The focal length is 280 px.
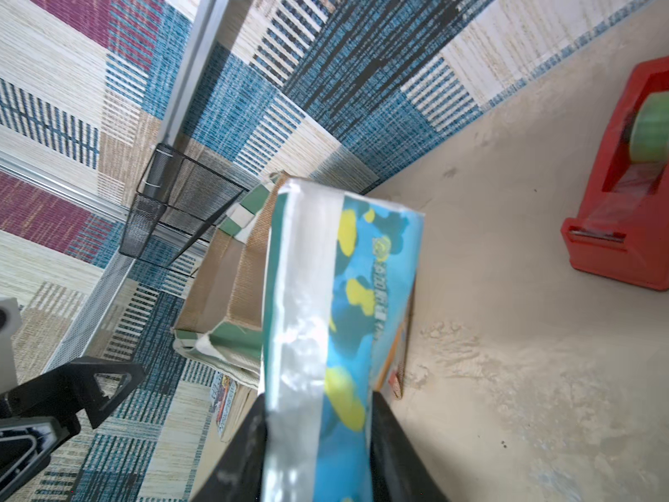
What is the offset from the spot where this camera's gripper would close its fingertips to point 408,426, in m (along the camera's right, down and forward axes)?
(0.090, 0.141, 0.241)

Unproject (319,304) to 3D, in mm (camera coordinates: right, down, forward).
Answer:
(-4, 14, 79)

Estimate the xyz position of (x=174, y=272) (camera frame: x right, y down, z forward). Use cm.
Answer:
(-52.1, 6.4, 88.9)

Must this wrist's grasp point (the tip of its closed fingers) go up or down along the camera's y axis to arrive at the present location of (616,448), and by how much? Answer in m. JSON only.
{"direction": "down", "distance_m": 0.082}

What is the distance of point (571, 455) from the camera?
22.9 cm

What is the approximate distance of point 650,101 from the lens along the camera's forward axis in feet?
0.683

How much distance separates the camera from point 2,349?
0.729ft

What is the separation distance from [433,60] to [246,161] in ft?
1.337

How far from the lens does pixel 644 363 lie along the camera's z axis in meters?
0.221

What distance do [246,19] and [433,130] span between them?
340 millimetres

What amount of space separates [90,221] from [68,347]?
329mm

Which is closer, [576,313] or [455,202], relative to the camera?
[576,313]

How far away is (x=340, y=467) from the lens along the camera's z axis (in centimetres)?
7.7

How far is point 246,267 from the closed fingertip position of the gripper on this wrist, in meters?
0.228

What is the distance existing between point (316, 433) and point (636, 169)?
294 millimetres

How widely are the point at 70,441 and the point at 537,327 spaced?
954 millimetres

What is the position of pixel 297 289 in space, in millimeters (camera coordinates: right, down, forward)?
(-11, 10, 79)

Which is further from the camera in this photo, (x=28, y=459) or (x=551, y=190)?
(x=551, y=190)

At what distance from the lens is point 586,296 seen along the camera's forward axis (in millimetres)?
260

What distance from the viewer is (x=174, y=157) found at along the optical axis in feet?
1.902

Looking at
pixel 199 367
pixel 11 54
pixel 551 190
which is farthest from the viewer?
pixel 199 367

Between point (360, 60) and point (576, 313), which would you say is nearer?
point (576, 313)

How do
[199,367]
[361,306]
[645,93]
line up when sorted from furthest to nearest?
[199,367]
[645,93]
[361,306]

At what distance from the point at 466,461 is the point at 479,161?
1.121 feet

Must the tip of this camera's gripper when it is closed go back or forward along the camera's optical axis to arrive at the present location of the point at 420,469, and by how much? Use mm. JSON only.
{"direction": "back", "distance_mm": 30}

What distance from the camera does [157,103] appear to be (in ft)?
1.699

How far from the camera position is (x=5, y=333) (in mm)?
222
